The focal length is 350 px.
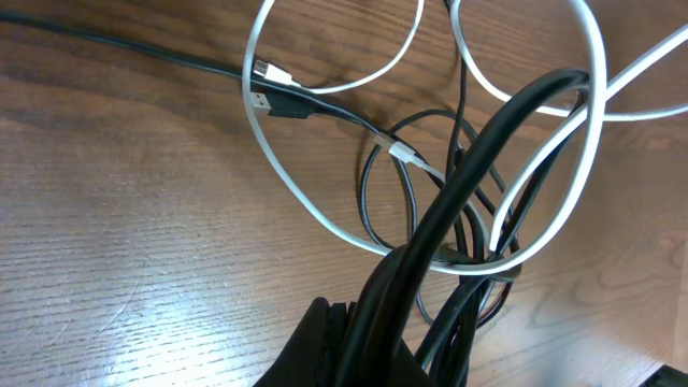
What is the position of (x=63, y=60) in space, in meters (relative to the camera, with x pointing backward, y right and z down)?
(-0.163, -0.134, -0.063)

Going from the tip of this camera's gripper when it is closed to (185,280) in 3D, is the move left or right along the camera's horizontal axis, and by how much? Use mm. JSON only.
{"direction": "left", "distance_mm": 94}

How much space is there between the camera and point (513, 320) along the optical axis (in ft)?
1.311

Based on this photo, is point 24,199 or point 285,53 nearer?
point 24,199

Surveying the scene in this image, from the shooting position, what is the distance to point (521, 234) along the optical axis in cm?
38.4

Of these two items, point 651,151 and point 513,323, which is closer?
point 513,323

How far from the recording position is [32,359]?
6.69 inches

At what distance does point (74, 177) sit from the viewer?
17.1 centimetres

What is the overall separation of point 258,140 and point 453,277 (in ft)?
0.742

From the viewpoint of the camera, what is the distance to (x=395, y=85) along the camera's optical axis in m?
0.270

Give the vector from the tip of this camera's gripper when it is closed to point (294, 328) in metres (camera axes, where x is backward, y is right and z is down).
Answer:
(-0.151, -0.036, 0.061)

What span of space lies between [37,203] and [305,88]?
15.6 cm

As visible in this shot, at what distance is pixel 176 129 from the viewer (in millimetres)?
193

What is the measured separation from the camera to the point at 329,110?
241 millimetres

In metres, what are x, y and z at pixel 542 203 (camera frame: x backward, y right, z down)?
(-0.399, 0.225, 0.011)

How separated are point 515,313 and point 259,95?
0.369m

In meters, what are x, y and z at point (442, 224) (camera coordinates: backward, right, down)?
(-0.072, 0.020, 0.006)

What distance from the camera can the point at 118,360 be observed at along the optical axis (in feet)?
0.623

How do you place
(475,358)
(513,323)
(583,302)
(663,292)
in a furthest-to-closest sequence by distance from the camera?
(663,292)
(583,302)
(513,323)
(475,358)

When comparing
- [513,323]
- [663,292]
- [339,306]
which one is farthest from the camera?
[663,292]

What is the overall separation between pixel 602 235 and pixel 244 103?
1.765ft

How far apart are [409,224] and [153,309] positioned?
19.4cm

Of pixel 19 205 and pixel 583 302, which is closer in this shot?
pixel 19 205

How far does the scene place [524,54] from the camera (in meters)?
0.355

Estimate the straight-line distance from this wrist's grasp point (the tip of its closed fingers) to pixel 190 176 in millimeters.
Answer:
143

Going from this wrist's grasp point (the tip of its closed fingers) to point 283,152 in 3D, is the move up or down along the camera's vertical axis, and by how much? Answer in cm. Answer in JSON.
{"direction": "up", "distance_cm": 6.1}

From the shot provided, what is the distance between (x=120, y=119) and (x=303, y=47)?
0.116m
